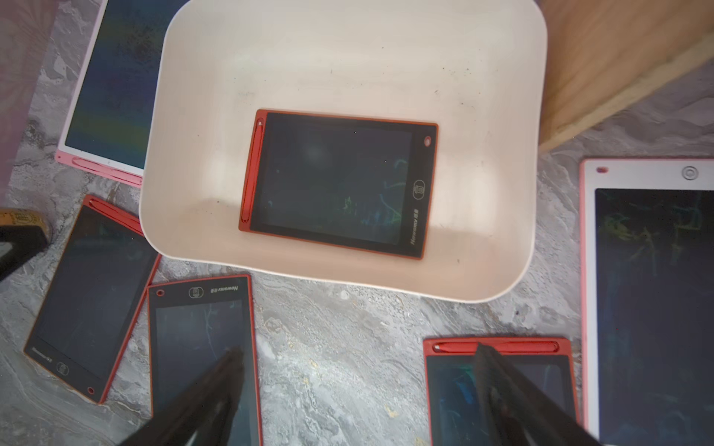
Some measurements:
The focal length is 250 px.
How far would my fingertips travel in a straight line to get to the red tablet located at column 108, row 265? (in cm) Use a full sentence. Distance from the claw tips to the red tablet located at column 108, row 265 is estimated at 41 cm.
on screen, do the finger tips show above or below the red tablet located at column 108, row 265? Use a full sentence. The finger tips appear below the red tablet located at column 108, row 265 in the camera image.
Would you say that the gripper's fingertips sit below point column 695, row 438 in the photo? No.
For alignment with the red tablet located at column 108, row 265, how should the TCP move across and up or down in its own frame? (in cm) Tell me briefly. Move 34 cm to the left and 11 cm down.
